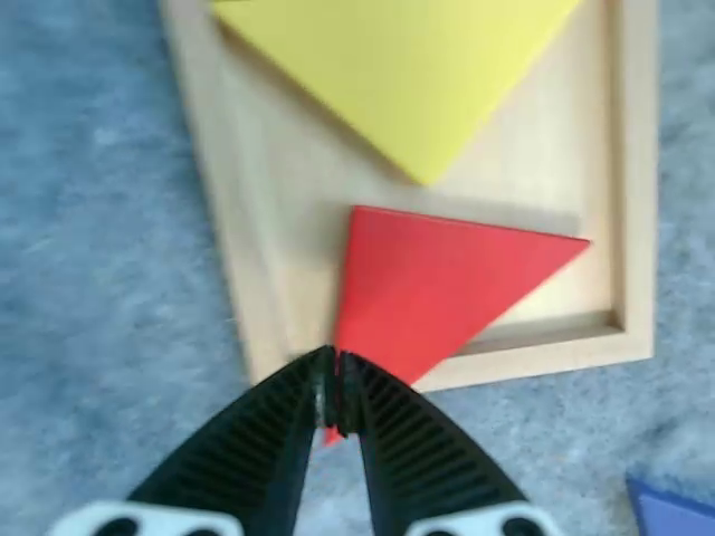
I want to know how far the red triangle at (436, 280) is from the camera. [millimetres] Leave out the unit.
144
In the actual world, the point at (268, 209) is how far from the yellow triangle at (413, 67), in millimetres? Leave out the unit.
54
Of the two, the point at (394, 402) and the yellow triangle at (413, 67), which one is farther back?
yellow triangle at (413, 67)
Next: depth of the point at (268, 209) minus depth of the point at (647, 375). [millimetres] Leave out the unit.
-23
